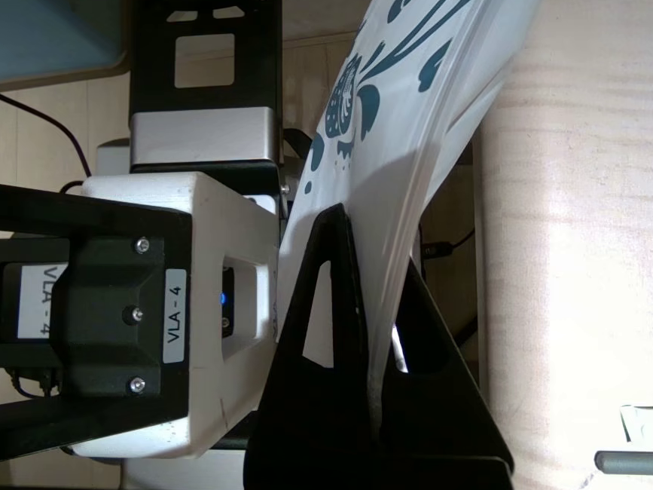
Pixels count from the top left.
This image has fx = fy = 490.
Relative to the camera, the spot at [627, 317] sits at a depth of 27.8 centimeters.
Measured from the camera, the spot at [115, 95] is 119.1 centimeters away.
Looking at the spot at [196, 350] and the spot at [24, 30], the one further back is the spot at [24, 30].
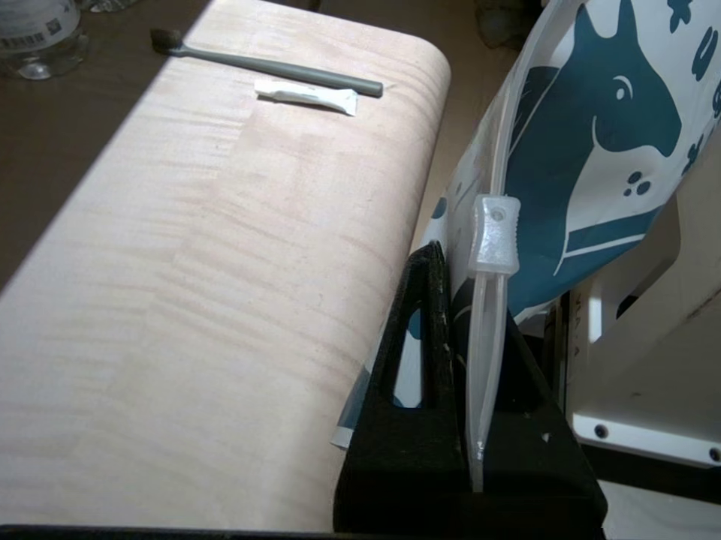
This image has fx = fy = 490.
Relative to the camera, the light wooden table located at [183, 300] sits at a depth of 28.4 centimeters.
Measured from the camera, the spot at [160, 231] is 30.6 centimeters away.
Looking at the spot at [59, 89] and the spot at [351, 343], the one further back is the spot at [59, 89].
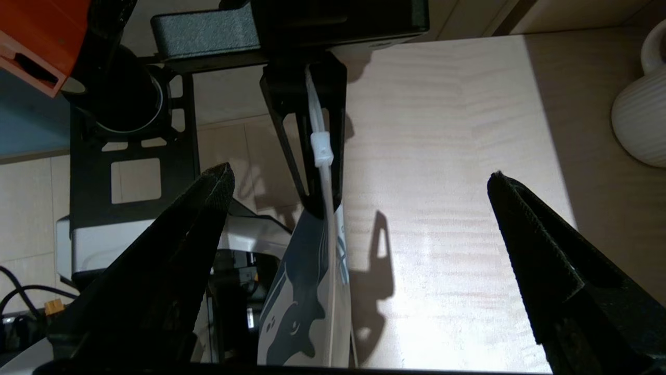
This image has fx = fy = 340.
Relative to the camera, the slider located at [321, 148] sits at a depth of 13.8 centimeters.
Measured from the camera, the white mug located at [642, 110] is 29.8 centimeters away.
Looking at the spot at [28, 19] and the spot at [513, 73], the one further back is the spot at [513, 73].
